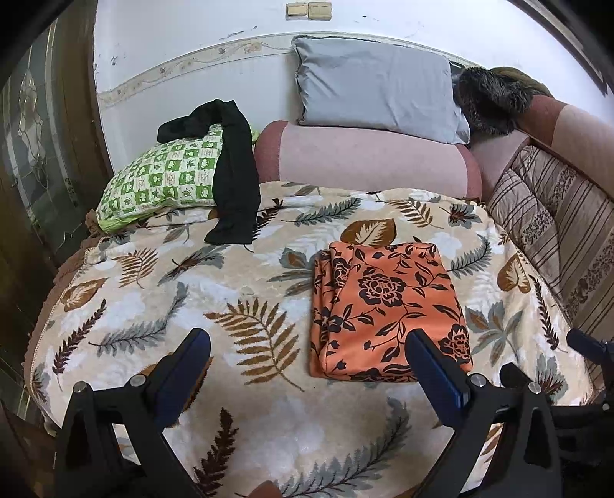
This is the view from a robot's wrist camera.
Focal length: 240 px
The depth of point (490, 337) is 12 inches.
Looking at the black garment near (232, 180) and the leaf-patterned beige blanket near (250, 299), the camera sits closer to the leaf-patterned beige blanket.
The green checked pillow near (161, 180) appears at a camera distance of 20 inches.
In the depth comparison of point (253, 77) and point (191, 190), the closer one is point (191, 190).
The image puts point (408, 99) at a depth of 24 inches.
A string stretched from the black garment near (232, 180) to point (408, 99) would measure 25 inches.
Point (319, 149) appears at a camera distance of 26 inches.
